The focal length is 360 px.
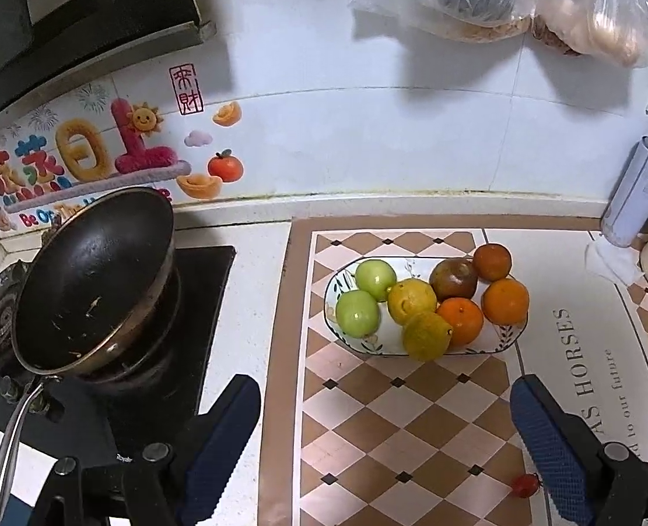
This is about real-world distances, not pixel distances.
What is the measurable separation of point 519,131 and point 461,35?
207 mm

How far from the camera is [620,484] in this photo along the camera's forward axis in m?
0.046

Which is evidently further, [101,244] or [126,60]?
[101,244]

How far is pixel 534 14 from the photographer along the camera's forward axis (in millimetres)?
291

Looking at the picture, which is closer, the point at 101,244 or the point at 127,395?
the point at 127,395

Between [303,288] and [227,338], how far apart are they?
0.134 metres

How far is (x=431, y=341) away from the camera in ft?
1.202

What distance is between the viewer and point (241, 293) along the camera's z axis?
1.750 feet

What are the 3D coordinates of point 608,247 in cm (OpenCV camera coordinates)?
(51.0, -3.5, 49.7)

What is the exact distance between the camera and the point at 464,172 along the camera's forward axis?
0.541 metres

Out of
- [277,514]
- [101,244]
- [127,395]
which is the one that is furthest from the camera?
[101,244]

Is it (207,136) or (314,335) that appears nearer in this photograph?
(314,335)

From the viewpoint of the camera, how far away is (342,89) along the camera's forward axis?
1.485 feet

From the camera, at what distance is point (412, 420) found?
14.94 inches

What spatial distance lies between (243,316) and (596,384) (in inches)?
20.06

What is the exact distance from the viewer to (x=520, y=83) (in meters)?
0.404

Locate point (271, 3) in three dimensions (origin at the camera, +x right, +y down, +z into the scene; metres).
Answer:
(-0.080, -0.323, 0.359)

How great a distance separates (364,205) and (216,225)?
0.900 feet

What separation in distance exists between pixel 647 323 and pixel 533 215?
0.292m

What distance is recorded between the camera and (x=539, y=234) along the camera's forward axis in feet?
1.785

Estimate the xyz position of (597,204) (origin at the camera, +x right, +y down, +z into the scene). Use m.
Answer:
(0.518, -0.121, 0.534)

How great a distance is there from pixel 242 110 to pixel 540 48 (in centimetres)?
43.2

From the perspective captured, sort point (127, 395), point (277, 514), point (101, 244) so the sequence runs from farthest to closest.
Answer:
point (101, 244)
point (127, 395)
point (277, 514)
